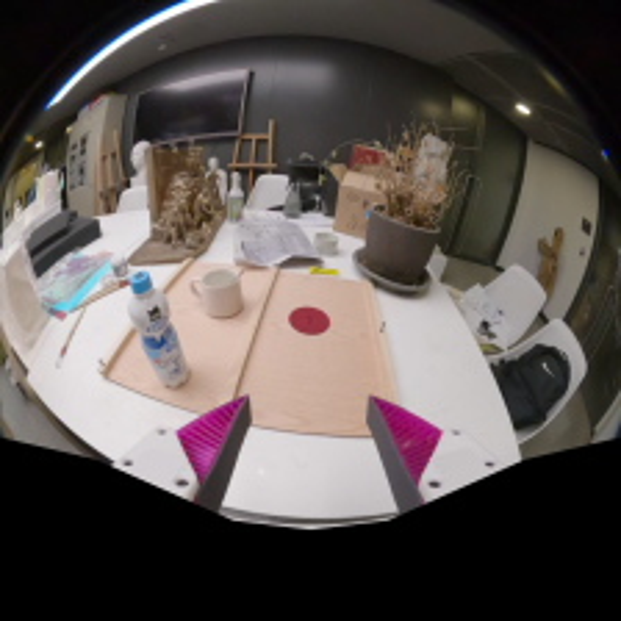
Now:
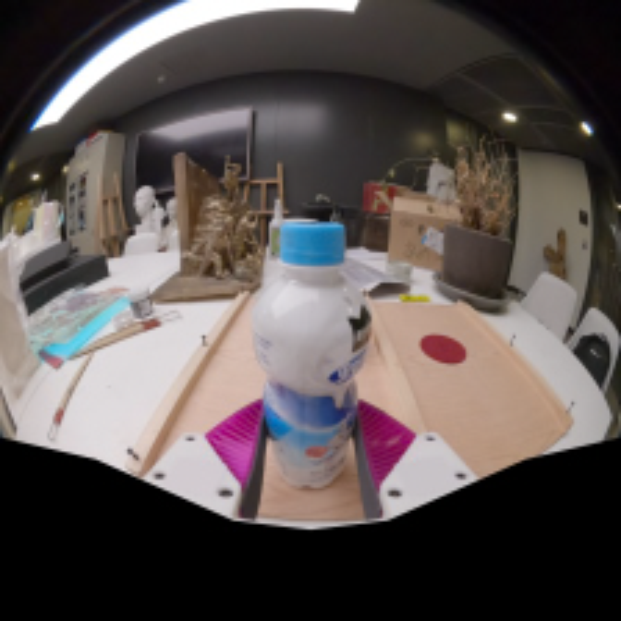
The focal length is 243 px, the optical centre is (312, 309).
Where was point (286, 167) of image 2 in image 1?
[278, 124]
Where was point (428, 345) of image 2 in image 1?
[297, 314]
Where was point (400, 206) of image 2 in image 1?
[350, 181]
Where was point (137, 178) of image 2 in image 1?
[135, 134]
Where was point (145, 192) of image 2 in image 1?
[142, 148]
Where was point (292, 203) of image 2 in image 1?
[280, 158]
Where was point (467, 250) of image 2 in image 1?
[379, 236]
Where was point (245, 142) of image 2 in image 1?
[240, 100]
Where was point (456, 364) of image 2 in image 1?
[310, 335]
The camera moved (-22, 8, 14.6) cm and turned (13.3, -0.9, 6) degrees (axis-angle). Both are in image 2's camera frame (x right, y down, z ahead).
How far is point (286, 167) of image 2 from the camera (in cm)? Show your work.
Same point in image 1: (278, 124)
Lens distortion: too large to triangulate
Depth ≈ 216.7 cm
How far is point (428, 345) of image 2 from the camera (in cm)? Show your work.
Same point in image 1: (297, 314)
Lens distortion: too large to triangulate
Depth ≈ 38.7 cm
